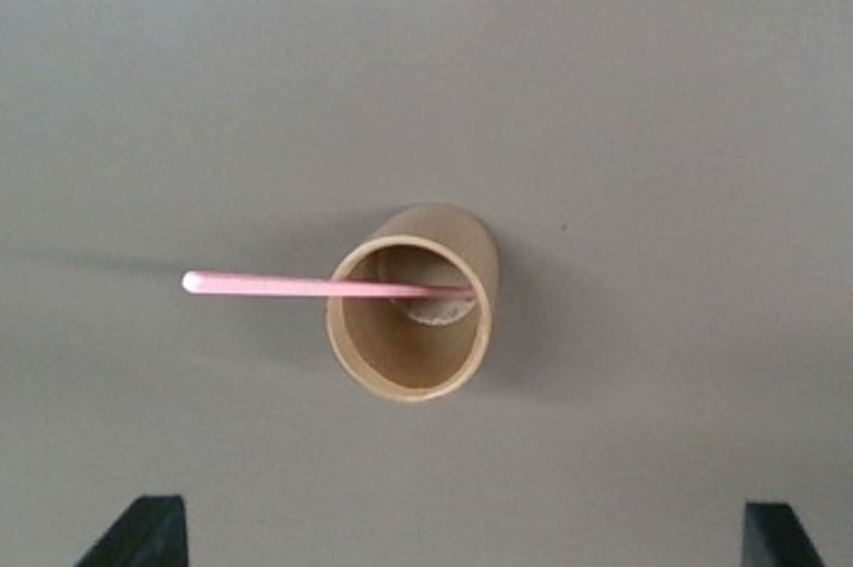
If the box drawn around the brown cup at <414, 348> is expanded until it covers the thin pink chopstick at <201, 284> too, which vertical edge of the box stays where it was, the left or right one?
Right
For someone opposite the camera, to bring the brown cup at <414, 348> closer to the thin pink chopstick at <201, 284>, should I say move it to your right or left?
Right
